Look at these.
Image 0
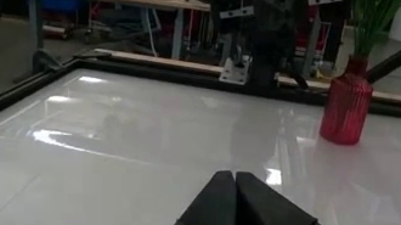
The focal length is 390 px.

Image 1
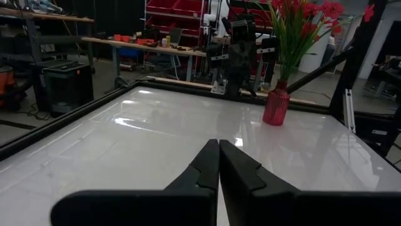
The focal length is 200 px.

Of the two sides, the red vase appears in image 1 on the right.
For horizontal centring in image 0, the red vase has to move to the left.
